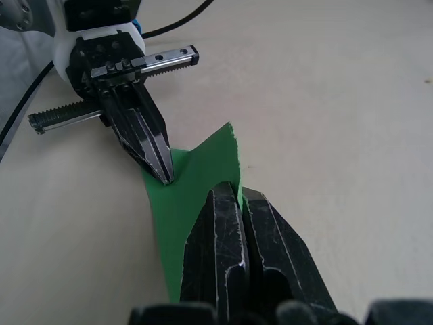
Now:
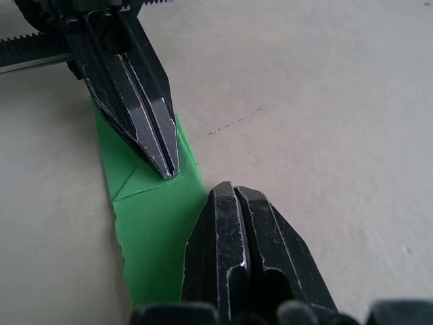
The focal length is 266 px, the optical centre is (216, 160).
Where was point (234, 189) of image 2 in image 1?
on the gripper
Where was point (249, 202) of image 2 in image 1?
on the gripper
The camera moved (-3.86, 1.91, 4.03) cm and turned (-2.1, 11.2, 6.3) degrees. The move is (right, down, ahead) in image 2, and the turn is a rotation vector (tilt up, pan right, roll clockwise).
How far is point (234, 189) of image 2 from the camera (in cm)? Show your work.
In image 1: it moves with the camera, so can't triangulate
Estimated depth ~ 8.9 cm
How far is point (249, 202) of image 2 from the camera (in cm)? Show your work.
In image 1: it moves with the camera, so can't triangulate
Estimated depth ~ 7.8 cm
